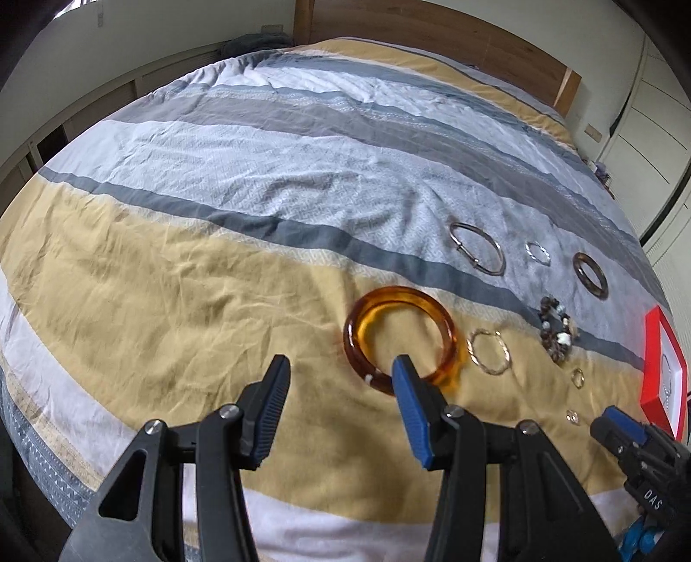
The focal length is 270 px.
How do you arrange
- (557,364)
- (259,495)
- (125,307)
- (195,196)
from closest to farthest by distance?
(259,495) < (125,307) < (557,364) < (195,196)

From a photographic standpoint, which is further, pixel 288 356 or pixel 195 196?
pixel 195 196

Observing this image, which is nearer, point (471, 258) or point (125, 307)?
point (125, 307)

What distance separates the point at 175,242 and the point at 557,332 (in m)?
0.359

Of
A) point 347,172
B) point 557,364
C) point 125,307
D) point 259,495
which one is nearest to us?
point 259,495

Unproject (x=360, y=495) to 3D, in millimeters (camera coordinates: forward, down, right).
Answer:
(114, 111, 10)

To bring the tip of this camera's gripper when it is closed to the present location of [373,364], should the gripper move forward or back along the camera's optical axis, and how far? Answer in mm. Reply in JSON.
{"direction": "forward", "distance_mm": 29}

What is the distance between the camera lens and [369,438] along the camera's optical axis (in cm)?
13.3

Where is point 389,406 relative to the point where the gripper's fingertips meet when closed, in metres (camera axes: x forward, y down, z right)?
(0.014, 0.033, 0.028)

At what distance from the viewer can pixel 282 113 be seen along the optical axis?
1.188ft

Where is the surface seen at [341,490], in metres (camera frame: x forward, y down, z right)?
(0.114, 0.108, 0.000)

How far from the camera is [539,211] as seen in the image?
0.304 meters

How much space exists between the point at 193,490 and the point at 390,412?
129 millimetres

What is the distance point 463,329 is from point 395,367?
0.093 m

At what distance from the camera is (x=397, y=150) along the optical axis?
0.315 meters

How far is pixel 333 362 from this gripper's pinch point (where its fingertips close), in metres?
0.026

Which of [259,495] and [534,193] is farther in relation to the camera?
[534,193]

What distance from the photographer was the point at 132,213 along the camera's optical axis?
7.85 inches

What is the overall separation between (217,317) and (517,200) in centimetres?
39.3

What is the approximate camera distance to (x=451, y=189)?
28.1 centimetres

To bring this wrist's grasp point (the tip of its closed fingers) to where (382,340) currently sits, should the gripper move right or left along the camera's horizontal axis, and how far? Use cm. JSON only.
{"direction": "right", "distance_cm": 2.7}

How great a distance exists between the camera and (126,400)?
0.120 metres

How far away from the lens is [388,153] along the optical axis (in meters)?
0.305

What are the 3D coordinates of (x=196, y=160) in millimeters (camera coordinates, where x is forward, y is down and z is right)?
(260, -159, -178)

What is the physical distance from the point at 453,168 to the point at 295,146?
0.697ft

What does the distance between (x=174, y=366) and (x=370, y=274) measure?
152mm

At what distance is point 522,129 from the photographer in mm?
647
